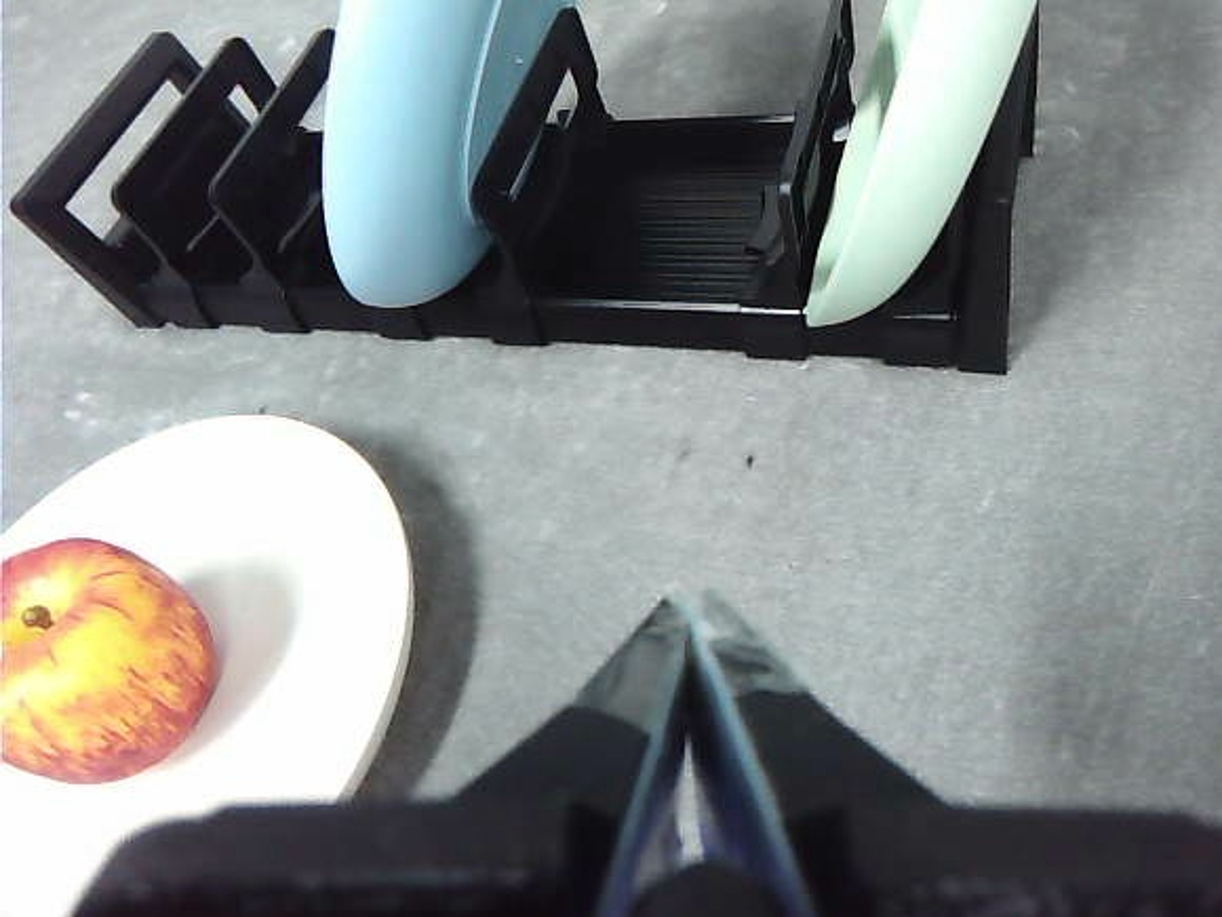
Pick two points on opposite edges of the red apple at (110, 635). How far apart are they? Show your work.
Actual size ~ 7.4 cm
Edges: (110, 542), (110, 781)
Size in pixels = 781 - 542 = 239 px
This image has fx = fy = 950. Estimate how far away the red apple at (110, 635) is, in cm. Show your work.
Distance from the camera = focal length * actual size / size in pixels = 950 * 7.4 / 239 = 29.4 cm
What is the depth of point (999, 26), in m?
0.21
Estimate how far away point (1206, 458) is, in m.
0.29
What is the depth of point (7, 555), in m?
0.37
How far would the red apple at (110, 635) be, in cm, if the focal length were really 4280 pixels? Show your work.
Distance from the camera = focal length * actual size / size in pixels = 4280 * 7.4 / 239 = 132.5 cm
